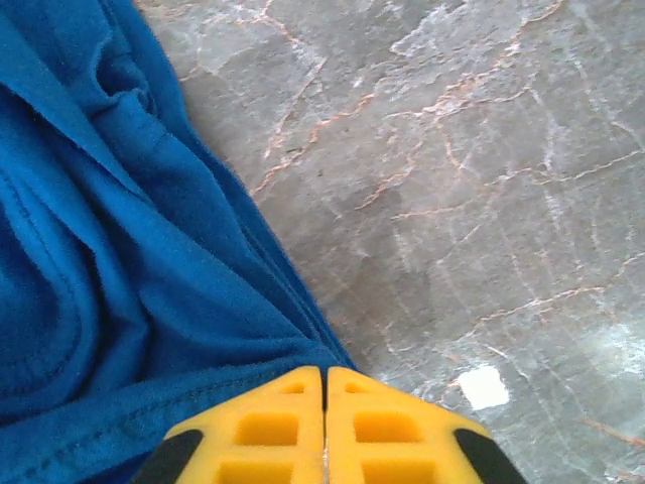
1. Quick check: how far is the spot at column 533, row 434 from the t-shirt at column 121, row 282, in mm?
137
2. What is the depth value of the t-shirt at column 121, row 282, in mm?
119
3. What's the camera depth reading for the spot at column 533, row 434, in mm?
124
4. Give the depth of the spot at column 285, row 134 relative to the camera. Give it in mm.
123
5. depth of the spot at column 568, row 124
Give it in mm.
118
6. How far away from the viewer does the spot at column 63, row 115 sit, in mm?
110
